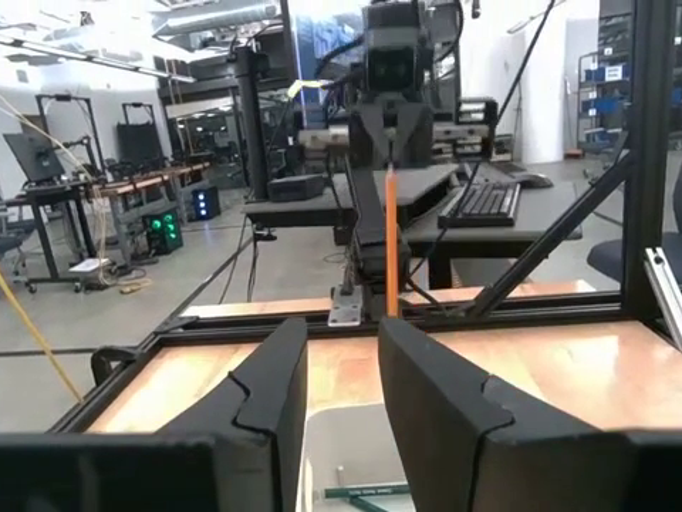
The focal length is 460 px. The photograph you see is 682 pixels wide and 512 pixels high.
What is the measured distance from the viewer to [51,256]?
3959 millimetres

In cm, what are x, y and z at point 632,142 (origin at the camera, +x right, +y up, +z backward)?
(37.4, 14.6, -62.2)

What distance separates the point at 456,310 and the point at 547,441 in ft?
2.236

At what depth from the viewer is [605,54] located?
513.8 cm

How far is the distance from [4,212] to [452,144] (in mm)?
4990

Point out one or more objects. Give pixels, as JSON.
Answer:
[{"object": "orange pencil", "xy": [392, 243]}]

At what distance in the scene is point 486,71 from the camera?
5113 millimetres

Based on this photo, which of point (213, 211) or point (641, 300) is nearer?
point (641, 300)

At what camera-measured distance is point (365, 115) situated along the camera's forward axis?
40.1cm

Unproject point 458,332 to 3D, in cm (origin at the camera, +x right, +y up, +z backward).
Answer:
(17.2, -11.3, -69.8)

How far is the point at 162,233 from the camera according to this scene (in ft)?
15.158

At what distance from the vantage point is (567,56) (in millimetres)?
5254

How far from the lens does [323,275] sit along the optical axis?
10.992 ft

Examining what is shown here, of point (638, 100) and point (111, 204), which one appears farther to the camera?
point (111, 204)

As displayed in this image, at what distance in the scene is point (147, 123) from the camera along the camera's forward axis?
510.5 cm

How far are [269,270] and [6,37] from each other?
12.366 feet

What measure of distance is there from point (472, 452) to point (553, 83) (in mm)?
6010

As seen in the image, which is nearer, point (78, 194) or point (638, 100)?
point (638, 100)
